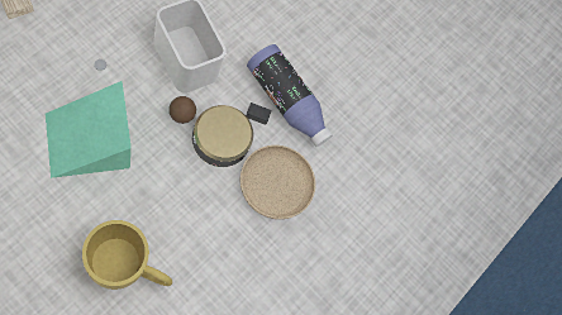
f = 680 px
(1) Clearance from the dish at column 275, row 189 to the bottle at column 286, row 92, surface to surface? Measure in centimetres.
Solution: 2 cm
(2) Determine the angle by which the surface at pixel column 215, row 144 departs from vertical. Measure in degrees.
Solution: 90 degrees
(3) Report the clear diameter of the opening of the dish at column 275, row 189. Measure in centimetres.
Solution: 10 cm
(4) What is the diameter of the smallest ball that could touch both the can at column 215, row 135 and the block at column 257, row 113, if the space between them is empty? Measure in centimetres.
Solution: 1 cm
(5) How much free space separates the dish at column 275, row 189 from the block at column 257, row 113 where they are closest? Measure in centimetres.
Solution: 4 cm
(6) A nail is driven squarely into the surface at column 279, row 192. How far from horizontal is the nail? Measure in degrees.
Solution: 90 degrees
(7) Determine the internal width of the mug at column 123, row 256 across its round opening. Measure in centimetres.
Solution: 7 cm
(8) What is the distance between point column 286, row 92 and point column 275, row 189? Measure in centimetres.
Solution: 14 cm
